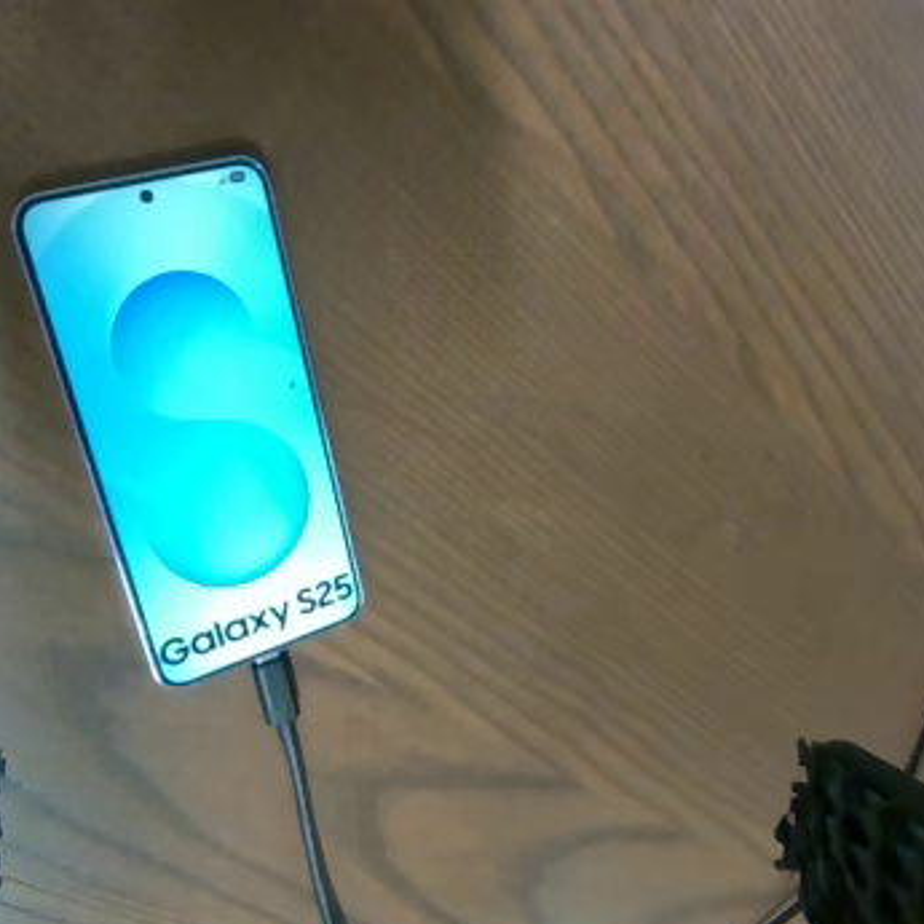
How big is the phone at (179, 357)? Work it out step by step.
Real size ≈ 14.4 cm
Edge pixels: (134, 175), (254, 656)
Size in pixels = √((254 − 134)² + (656 − 175)²) = 496 px
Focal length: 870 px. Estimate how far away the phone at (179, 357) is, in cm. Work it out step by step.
Depth = focal length × real size ÷ size in pixels = 870 × 14.4 ÷ 496 = 25.3 cm
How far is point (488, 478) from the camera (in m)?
0.31
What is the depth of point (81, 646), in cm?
25.5
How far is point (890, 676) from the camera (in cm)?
45.8
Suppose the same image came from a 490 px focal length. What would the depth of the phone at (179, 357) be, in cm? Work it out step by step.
Depth = focal length × real size ÷ size in pixels = 490 × 14.4 ÷ 496 = 14.2 cm
